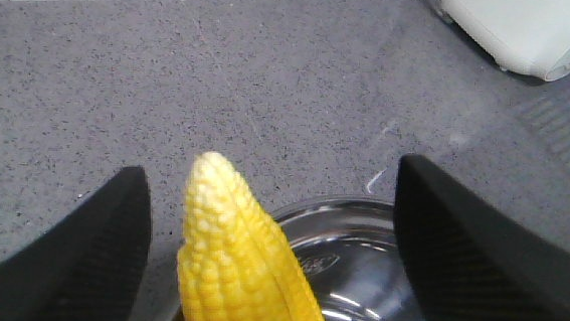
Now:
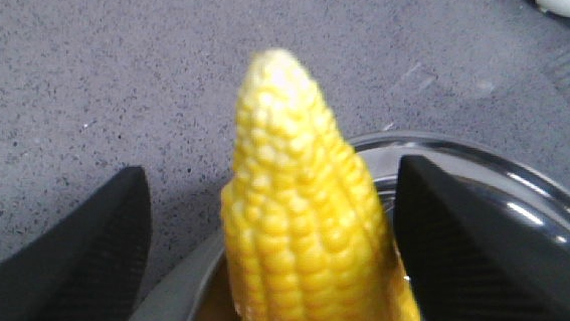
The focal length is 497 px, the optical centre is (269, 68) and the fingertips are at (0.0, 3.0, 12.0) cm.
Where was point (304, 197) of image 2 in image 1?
[229, 255]
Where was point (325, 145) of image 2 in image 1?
[244, 218]
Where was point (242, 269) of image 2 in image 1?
[190, 308]
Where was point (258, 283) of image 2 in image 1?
[200, 317]
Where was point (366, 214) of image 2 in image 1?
[276, 266]
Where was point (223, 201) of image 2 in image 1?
[178, 259]
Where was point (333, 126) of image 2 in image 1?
[252, 203]
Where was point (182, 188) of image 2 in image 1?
[164, 249]
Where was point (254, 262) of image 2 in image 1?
[197, 302]
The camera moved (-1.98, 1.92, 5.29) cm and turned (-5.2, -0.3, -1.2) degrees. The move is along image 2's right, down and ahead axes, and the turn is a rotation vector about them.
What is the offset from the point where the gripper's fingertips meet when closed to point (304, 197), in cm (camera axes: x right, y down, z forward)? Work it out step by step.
Same point in image 1: (229, 255)
Lens distortion: small
Corrected for the turn = (229, 255) rotated by (5.2, 0.3, 1.2) degrees = (229, 204)
Disparity in x = 229 - 304 = -75 px
Pixels from centre = 229 - 269 = -40 px
Depth = (focal length * move right - pixels from centre * move ahead) / disparity = (497 * (-1.98) - (-40) * 5.29) / (-75) = (-984.06 - (-211.6)) / (-75) = -772.46 / (-75) = 10.3 cm
Right of the camera = (x - centre x) * depth / focal length = (304 - 269) * 10.3 / 497 = 0.7 cm
Down from the camera = (y - centre y) * depth / focal length = (197 - 68) * 10.3 / 497 = 2.7 cm
Offset = (right, down, depth) - fingertips = (0.7, 2.7, 10.3) - (0.0, 3.0, 12.0) = (0.7, -0.3, -1.7) cm
If I closed now, would that point be between the fingertips? yes
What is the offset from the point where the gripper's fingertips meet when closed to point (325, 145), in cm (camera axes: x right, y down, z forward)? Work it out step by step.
Same point in image 1: (244, 218)
Lens distortion: small
Corrected for the turn = (244, 218) rotated by (5.2, 0.3, 1.2) degrees = (245, 169)
Disparity in x = 245 - 325 = -80 px
Pixels from centre = 245 - 269 = -24 px
Depth = (focal length * move right - pixels from centre * move ahead) / disparity = (497 * (-1.98) - (-24) * 5.29) / (-80) = (-984.06 - (-126.96)) / (-80) = -857.1 / (-80) = 10.7 cm
Right of the camera = (x - centre x) * depth / focal length = (325 - 269) * 10.7 / 497 = 1.2 cm
Down from the camera = (y - centre y) * depth / focal length = (145 - 68) * 10.7 / 497 = 1.7 cm
Offset = (right, down, depth) - fingertips = (1.2, 1.7, 10.7) - (0.0, 3.0, 12.0) = (1.2, -1.3, -1.3) cm
If I closed now, would that point be between the fingertips? maybe
